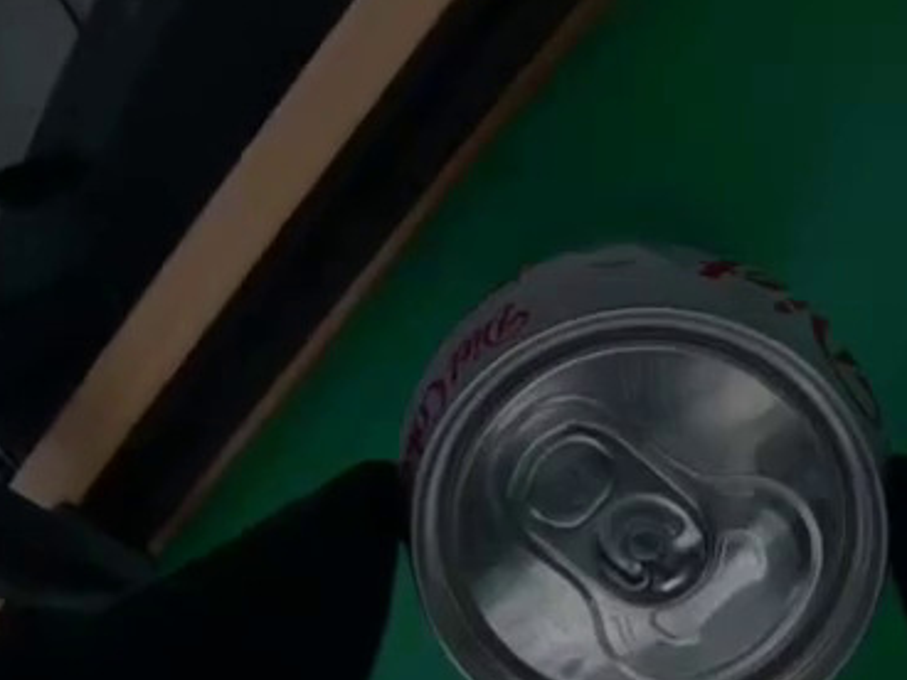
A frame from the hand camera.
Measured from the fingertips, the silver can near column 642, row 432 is 0.5 inches away.
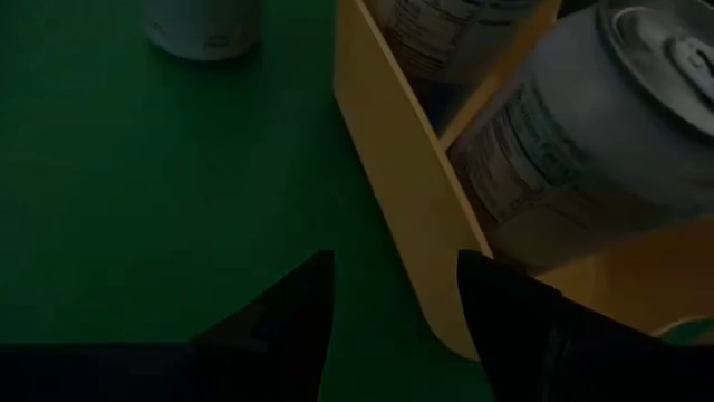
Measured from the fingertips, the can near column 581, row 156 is 2.4 inches away.
